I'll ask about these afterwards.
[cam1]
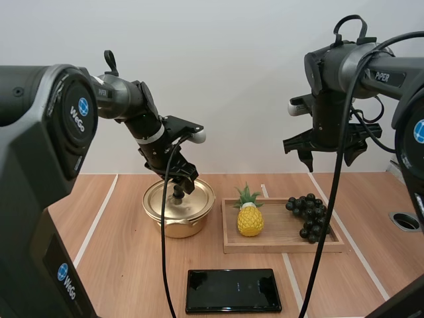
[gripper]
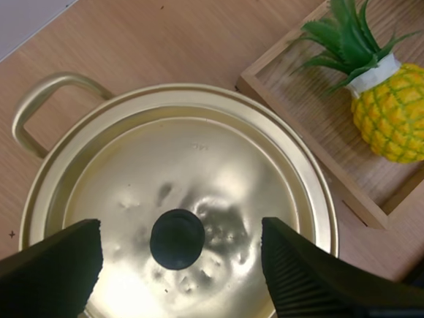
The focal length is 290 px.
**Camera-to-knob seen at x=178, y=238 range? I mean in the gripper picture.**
130 mm

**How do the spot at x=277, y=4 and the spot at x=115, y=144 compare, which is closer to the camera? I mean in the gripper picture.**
the spot at x=115, y=144

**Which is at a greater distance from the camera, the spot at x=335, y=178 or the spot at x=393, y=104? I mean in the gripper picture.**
the spot at x=335, y=178

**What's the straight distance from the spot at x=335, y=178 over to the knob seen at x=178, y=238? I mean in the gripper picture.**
140 mm

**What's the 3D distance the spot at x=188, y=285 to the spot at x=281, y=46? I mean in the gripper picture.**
183 mm

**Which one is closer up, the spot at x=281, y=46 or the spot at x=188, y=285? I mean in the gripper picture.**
the spot at x=188, y=285

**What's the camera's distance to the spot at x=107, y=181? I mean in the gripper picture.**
162 mm

